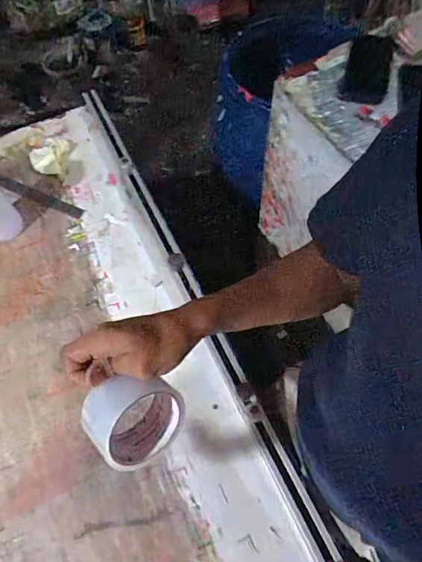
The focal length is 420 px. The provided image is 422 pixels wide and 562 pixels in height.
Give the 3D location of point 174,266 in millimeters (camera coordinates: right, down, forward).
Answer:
(-71, -29, 833)

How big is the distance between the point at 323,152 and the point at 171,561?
0.73 meters

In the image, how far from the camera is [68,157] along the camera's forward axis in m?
1.04

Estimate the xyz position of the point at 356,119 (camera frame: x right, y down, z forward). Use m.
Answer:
(0.250, -0.277, 0.726)

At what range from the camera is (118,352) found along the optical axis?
39.6cm

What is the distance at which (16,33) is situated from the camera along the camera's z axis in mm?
2209

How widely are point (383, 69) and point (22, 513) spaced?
98.8cm

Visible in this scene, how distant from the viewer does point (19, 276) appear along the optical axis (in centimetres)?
89.6

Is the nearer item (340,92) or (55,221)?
(340,92)

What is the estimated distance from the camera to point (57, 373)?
79.5 cm

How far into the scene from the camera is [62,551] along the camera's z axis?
2.182 feet

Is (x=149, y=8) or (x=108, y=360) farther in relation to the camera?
(x=149, y=8)

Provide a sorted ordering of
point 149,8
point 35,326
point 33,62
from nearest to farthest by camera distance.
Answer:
point 35,326 < point 33,62 < point 149,8

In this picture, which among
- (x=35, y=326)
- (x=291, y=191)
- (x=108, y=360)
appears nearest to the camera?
(x=108, y=360)

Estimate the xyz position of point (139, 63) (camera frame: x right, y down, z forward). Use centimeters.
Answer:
(-42.0, -127.0, 247.0)

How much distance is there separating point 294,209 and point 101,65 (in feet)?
6.00

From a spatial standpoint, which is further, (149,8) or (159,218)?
(149,8)

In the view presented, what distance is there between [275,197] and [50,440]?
0.71 m

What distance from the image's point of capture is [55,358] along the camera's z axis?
0.81 m

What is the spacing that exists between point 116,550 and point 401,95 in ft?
2.92

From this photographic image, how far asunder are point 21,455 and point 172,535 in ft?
0.98

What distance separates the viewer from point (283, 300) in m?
0.48

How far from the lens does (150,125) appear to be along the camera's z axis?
1.85 m
